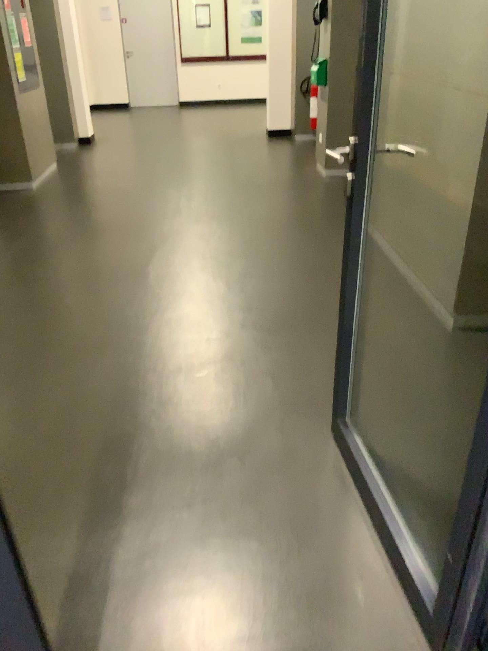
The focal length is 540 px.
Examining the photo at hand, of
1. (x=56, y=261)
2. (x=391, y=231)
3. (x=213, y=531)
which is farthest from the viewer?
(x=56, y=261)

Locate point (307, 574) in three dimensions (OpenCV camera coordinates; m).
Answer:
(0.18, 0.73, 1.54)

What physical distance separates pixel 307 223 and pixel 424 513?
291 centimetres

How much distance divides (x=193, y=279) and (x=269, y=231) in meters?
1.00

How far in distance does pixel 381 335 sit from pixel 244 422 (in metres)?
0.64

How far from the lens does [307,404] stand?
223 centimetres

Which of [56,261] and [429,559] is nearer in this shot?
[429,559]

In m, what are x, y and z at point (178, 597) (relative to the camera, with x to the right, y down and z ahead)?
(-0.18, 0.76, 1.49)

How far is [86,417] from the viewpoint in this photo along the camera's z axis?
2213mm

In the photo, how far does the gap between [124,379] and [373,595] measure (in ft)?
4.61

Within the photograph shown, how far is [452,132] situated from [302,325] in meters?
1.18

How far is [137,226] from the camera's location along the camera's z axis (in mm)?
4340

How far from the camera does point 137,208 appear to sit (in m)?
4.75

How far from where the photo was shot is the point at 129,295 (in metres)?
3.22

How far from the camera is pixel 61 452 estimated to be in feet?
6.63

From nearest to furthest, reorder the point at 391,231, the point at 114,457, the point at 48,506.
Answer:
the point at 48,506, the point at 114,457, the point at 391,231

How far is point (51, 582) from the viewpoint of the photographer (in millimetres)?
1577

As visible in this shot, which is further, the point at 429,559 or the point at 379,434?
the point at 379,434

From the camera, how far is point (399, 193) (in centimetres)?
324

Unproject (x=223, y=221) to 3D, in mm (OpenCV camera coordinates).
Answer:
(-155, -782, 4379)

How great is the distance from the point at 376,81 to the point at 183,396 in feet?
4.70

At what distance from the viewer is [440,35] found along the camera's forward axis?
269 centimetres
